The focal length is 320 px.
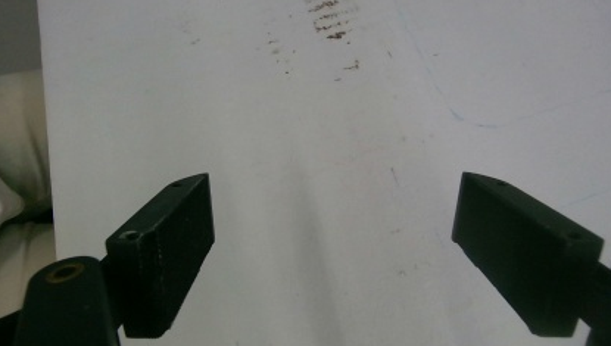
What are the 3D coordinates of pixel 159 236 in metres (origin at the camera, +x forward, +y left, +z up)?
(0.069, 0.032, -0.014)

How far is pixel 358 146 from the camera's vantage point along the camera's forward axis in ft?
0.788

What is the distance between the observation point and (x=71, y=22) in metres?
0.269

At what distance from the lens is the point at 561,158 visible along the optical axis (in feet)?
0.795

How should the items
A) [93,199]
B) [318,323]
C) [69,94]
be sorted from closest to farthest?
[318,323], [93,199], [69,94]

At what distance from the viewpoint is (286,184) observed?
230 mm

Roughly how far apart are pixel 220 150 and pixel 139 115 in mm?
70

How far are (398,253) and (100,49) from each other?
283 millimetres

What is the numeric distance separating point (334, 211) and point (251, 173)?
66mm

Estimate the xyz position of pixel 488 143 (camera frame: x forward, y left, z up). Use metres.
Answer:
(0.244, -0.140, 0.023)

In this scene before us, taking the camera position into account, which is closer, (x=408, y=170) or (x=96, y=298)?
(x=96, y=298)

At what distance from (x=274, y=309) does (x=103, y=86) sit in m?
0.215

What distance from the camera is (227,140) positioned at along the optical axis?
0.239 m

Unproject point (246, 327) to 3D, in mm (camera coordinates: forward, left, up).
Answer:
(200, 37, -97)

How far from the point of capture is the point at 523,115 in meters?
0.253

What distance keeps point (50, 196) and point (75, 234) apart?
0.736ft

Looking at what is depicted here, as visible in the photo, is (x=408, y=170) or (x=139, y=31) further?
(x=139, y=31)

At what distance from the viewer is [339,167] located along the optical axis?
235mm

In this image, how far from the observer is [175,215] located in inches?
3.04

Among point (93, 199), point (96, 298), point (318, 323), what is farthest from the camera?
point (93, 199)

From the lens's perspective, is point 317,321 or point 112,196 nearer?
point 317,321

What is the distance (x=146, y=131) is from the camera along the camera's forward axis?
0.240 meters

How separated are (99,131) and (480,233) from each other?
25.7 centimetres
